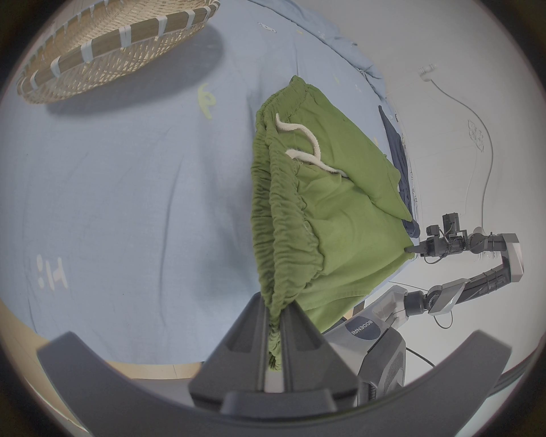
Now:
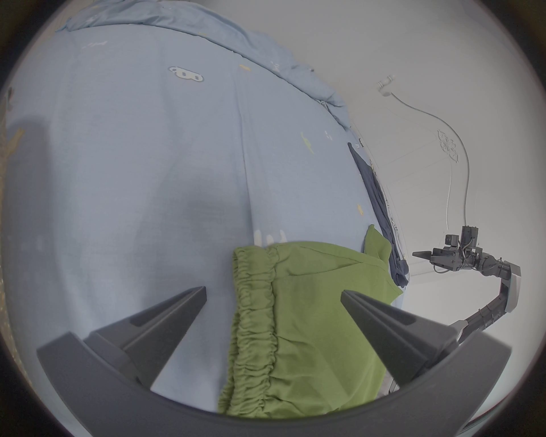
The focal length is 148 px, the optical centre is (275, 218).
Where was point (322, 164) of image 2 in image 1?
[345, 94]
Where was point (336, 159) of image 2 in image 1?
[361, 102]
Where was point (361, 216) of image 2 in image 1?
[376, 144]
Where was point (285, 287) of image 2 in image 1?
[310, 99]
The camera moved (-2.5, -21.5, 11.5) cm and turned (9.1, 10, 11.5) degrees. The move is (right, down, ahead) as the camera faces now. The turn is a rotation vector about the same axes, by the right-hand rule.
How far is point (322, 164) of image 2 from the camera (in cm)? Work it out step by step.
In image 1: (345, 94)
Lens distortion: too large to triangulate
Estimated depth: about 27.8 cm
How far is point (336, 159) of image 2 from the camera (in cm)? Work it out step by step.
In image 1: (361, 102)
Lens distortion: too large to triangulate
Estimated depth: about 36.6 cm
